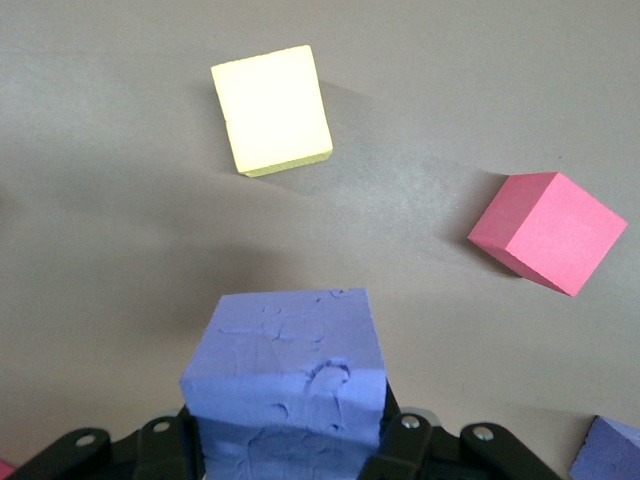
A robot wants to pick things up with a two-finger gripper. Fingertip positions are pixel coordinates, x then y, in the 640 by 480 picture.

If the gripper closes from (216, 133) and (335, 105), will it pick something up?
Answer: Yes

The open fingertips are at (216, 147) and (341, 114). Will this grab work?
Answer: Yes

